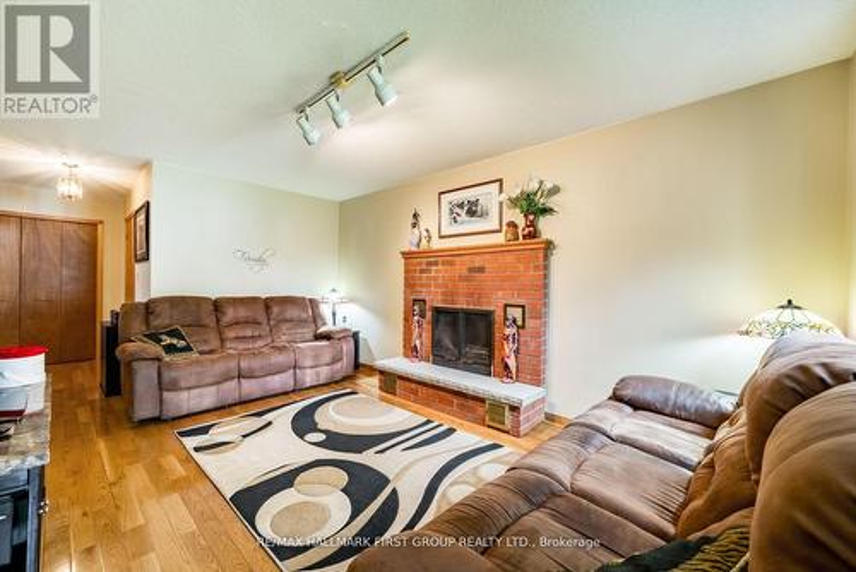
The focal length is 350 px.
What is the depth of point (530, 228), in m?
3.10
